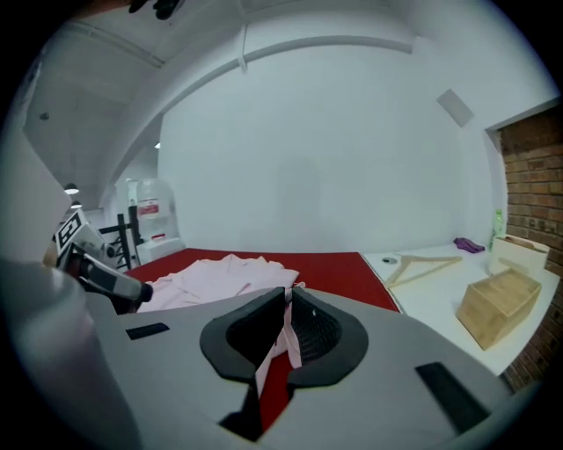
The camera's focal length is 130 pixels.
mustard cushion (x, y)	No mustard cushion visible
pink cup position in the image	Not in this picture
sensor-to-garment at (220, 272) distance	48.1 cm
